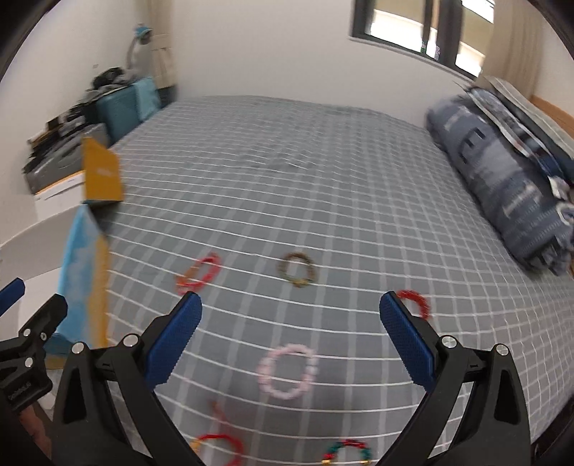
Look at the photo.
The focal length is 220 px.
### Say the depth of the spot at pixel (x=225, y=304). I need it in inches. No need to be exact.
around 11 inches

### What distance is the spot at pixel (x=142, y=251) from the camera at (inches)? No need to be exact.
around 13 inches

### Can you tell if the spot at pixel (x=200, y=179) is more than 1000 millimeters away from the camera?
no

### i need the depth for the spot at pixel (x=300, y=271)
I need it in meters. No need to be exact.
around 0.34 meters

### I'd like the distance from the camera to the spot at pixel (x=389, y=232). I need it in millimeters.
around 431 millimeters

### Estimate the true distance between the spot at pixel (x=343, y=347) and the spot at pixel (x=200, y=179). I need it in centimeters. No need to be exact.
around 50 centimeters

